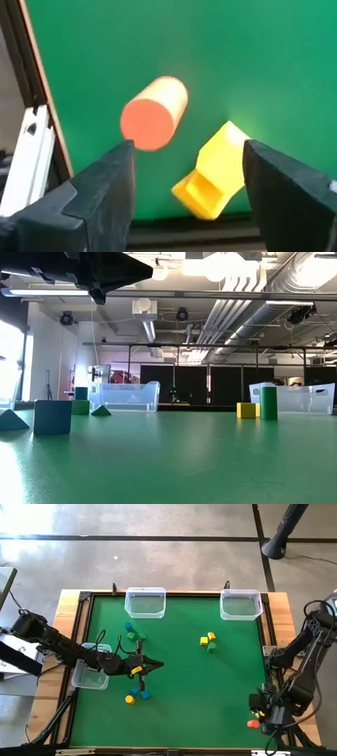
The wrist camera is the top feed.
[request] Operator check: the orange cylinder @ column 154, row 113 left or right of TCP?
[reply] left
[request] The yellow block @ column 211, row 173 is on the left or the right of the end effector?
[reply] right
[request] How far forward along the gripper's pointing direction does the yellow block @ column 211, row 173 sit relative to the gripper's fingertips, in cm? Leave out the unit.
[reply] 7.8
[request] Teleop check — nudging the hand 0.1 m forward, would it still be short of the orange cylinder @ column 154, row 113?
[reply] Nope
